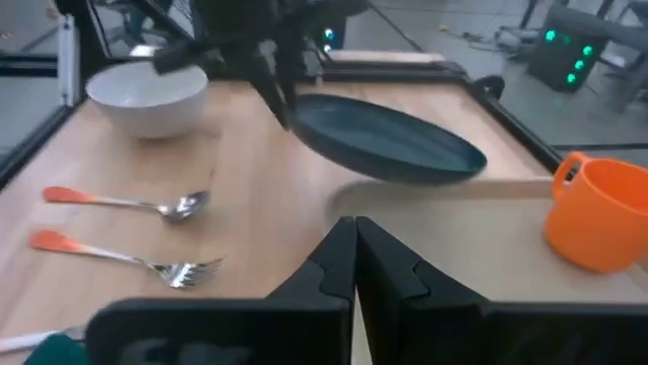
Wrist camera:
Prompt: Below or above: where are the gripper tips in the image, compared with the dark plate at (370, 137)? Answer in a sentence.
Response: In the image, the gripper tips are below the dark plate at (370, 137).

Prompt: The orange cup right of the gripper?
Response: yes

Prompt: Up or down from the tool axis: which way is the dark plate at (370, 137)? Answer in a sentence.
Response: For pointing at the dark plate at (370, 137), the required vertical shift in the gripper frame is down.

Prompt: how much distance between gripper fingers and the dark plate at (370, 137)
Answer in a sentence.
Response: The separation between the fingertips and the dark plate measures 25.7 cm.

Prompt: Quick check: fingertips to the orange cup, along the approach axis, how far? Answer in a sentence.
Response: Measured along the approach axis, the fingertips are short of the orange cup by 18.3 cm.

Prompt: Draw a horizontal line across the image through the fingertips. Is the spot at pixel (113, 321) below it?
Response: Yes.

